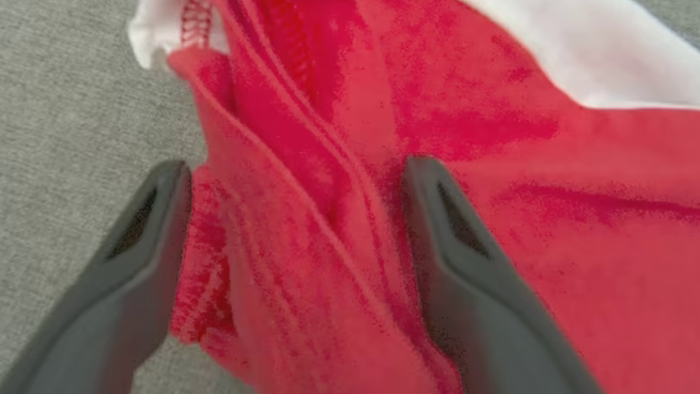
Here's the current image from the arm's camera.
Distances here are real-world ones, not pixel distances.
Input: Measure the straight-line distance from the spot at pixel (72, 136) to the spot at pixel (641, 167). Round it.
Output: 0.14 meters
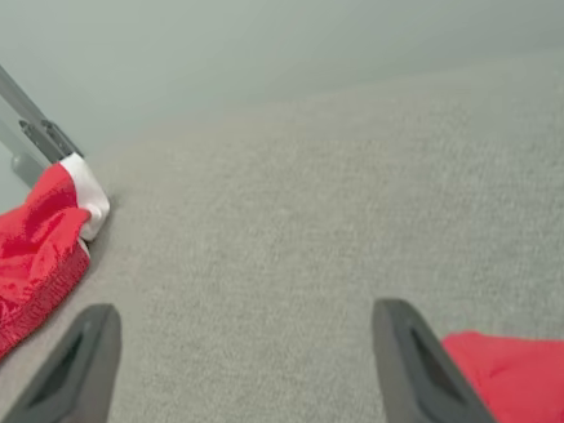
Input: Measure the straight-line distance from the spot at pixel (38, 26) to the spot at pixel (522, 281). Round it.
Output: 0.93 meters
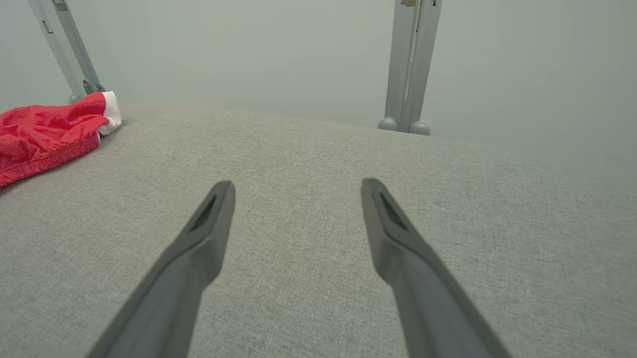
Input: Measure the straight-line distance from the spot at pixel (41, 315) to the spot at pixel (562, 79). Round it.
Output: 0.75 meters
